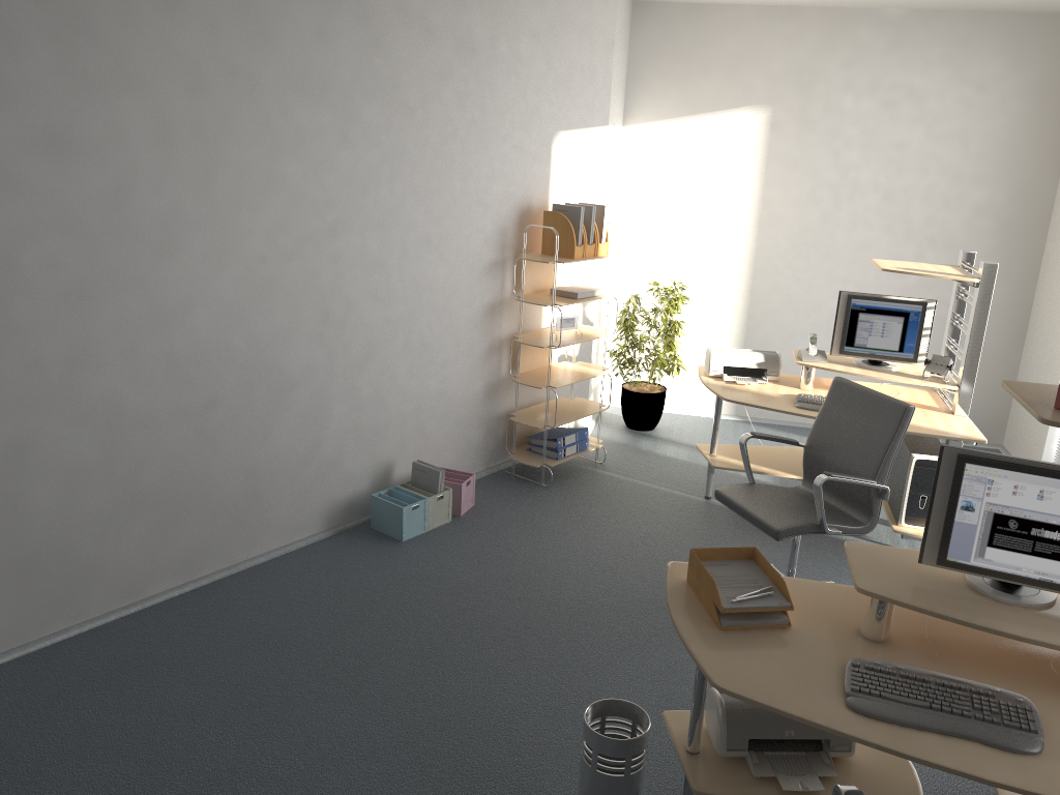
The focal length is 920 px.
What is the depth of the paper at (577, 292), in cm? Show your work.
Edge pixels: (552, 291), (603, 294)
Actual span ≈ 31.3 cm
Apparent span = √((603 - 552)² + (294 - 291)²) = 51 px
Distance from the camera = focal length · actual span / apparent span = 920 · 31.3 / 51 = 564.6 cm
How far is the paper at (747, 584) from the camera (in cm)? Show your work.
Edge pixels: (702, 561), (791, 607)
Actual span ≈ 31.0 cm
Apparent span = √((791 - 702)² + (607 - 561)²) = 100 px
Distance from the camera = focal length · actual span / apparent span = 920 · 31.0 / 100 = 285.2 cm
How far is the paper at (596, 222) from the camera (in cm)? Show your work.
Edge pixels: (590, 203), (592, 244)
Actual span ≈ 25.4 cm
Apparent span = √((592 - 590)² + (244 - 203)²) = 41 px
Distance from the camera = focal length · actual span / apparent span = 920 · 25.4 / 41 = 570.0 cm
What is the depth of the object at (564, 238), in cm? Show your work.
Edge pixels: (561, 213), (561, 258)
Actual span ≈ 26.8 cm
Apparent span = 258 - 213 = 45 px
Distance from the camera = focal length · actual span / apparent span = 920 · 26.8 / 45 = 547.9 cm
